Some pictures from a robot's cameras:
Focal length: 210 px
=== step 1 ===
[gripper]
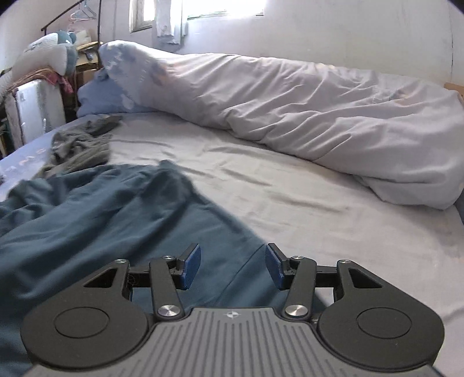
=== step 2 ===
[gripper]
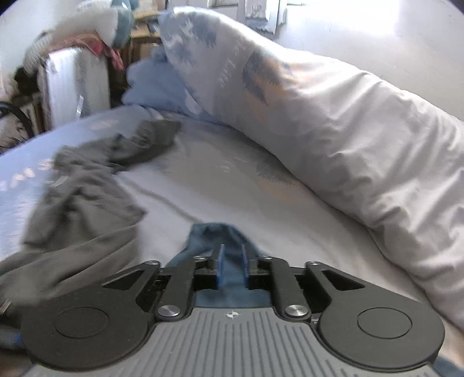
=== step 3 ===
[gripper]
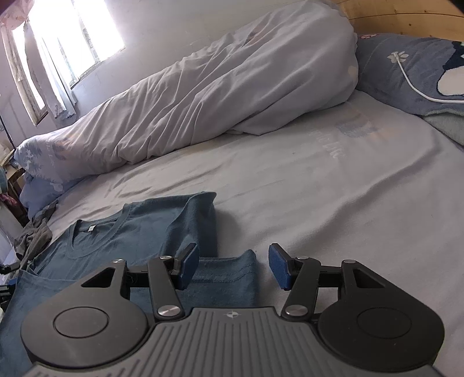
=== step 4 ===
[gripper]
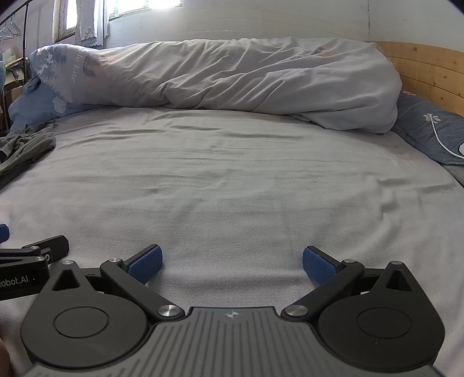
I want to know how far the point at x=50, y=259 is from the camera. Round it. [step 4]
Roughly 10cm.

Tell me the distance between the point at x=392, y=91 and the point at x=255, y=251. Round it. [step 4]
Just about 61cm.

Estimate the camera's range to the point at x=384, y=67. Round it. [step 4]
47cm, roughly.

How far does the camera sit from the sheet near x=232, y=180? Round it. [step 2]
The depth is 36cm.

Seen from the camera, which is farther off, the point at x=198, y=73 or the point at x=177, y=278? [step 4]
The point at x=198, y=73 is farther.

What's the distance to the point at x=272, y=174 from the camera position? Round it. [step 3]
28cm or so.

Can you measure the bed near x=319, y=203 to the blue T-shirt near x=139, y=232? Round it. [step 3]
The distance is about 24cm.

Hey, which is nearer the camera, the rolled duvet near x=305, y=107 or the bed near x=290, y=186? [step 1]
It's the bed.

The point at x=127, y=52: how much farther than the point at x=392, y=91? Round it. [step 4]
The point at x=127, y=52 sits 14cm further back.

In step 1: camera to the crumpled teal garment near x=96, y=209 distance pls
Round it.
That's 24cm.

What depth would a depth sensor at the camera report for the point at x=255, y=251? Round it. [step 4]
I'd say 16cm.

